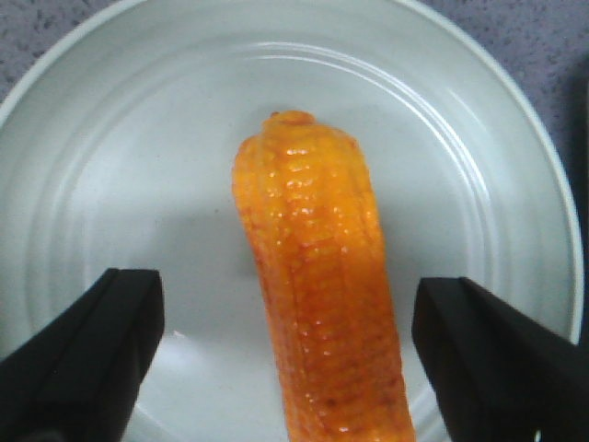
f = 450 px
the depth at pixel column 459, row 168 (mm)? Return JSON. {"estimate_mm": 166}
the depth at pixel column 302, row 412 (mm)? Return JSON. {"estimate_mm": 124}
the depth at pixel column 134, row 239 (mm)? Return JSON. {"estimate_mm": 157}
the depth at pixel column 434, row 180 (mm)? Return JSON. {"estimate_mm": 168}
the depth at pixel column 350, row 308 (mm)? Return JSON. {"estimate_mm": 123}
